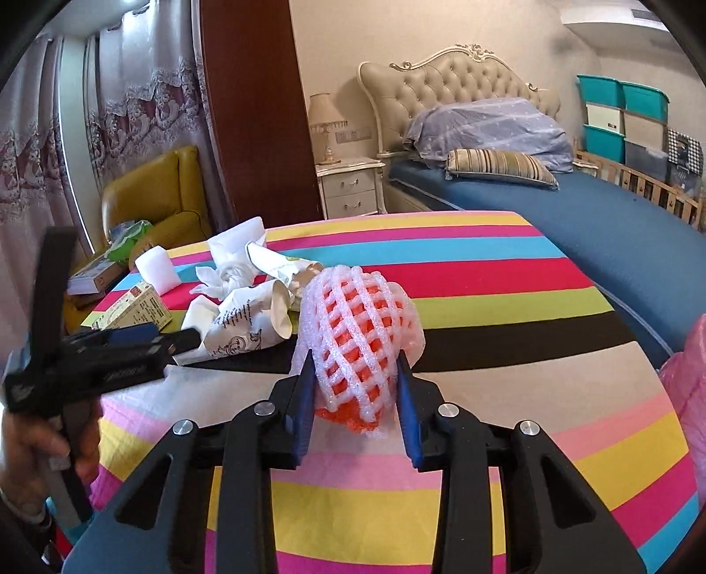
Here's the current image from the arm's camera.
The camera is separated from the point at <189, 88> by 111.3 cm.
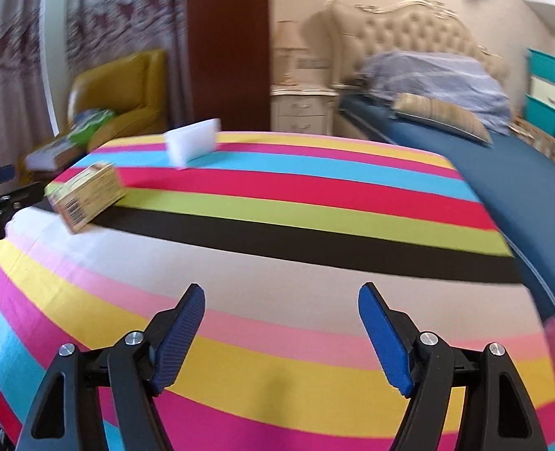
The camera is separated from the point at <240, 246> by 22.0 cm.
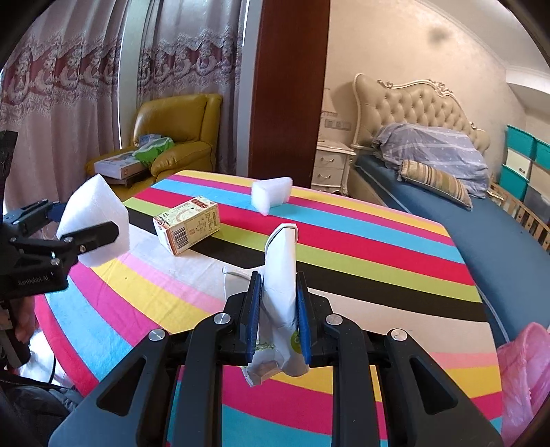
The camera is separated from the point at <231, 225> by 36.7 cm.
